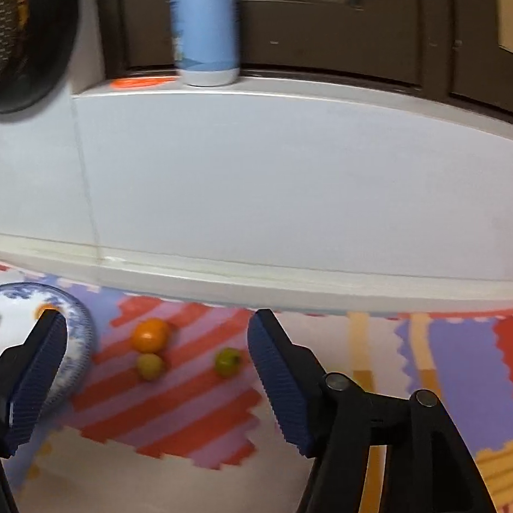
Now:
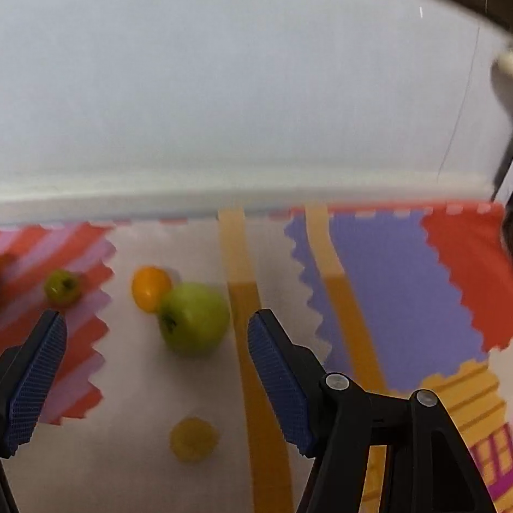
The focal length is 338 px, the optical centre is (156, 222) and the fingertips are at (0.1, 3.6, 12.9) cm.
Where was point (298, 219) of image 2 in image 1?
[406, 322]
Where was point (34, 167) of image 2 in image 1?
[204, 252]
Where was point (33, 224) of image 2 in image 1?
[196, 301]
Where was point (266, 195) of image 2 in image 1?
[386, 301]
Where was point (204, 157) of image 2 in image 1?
[347, 268]
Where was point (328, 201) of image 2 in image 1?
[429, 310]
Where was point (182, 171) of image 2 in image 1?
[329, 276]
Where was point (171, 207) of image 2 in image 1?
[316, 305]
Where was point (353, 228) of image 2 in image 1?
[444, 330]
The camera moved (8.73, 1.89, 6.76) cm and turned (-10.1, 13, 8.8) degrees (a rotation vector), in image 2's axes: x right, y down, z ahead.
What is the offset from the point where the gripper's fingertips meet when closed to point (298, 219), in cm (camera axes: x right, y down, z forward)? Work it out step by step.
In image 1: (406, 322)
Lens distortion: too large to triangulate
Depth ≈ 29.8 cm
Right of the camera ≈ 13.4 cm
Down from the camera ≈ -0.3 cm
Offset = (right, down, depth) - fingertips = (13.4, -0.3, 29.8) - (0.1, 3.6, 12.9) = (13.3, -3.9, 16.9) cm
Between the fingers? no
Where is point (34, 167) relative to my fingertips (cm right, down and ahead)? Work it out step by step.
In image 1: (204, 252)
Lens distortion: too large to triangulate
Depth ≈ 29.6 cm
Right of the camera ≈ -11.3 cm
Down from the camera ≈ -5.1 cm
Offset = (right, down, depth) - fingertips = (-11.3, -5.1, 29.6) - (0.1, 3.6, 12.9) = (-11.4, -8.7, 16.7) cm
Between the fingers? no
